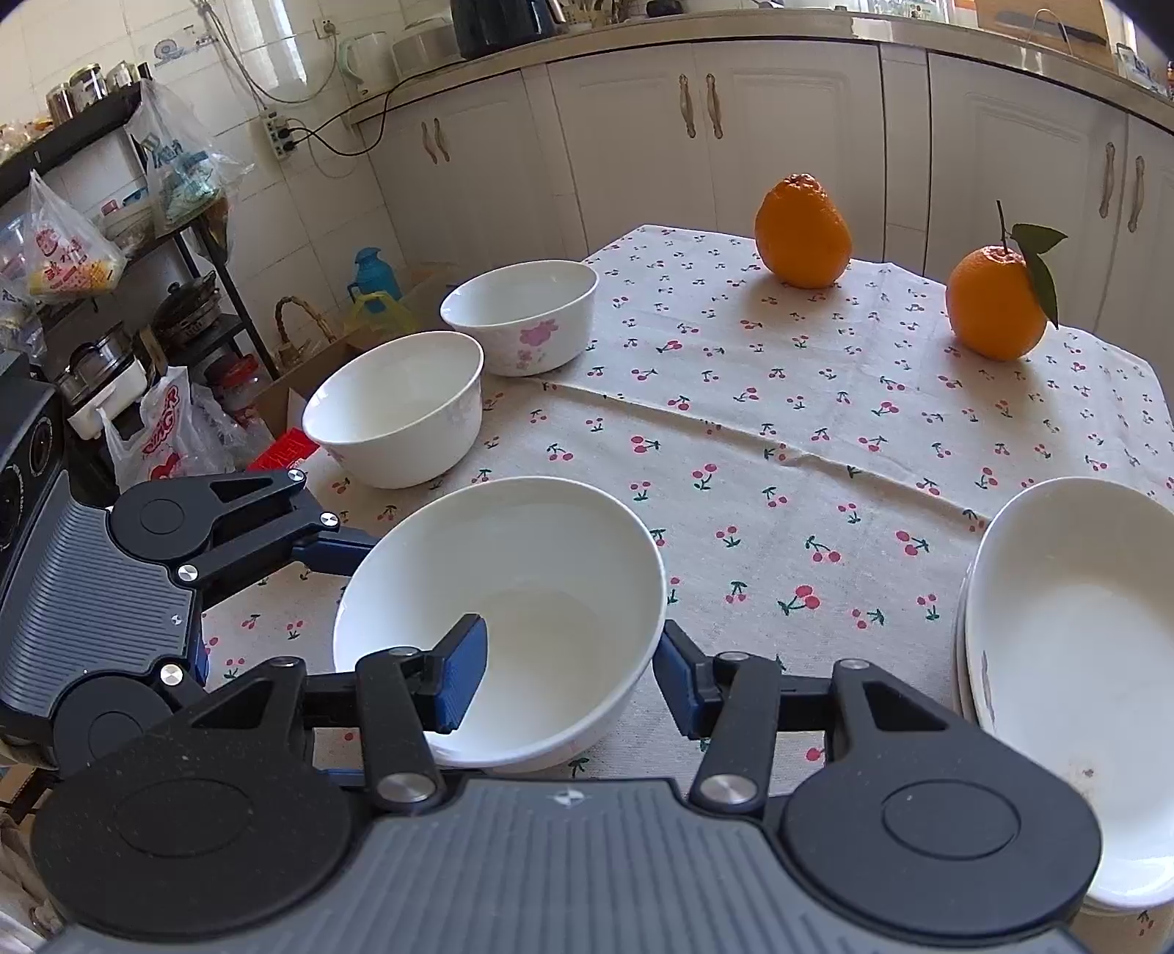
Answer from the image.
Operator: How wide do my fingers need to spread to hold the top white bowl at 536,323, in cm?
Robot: 8.7cm
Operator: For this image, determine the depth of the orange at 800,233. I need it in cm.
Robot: 35.4cm
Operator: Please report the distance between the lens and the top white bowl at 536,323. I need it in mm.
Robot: 313mm
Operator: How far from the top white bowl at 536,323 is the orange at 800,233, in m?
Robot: 0.224m
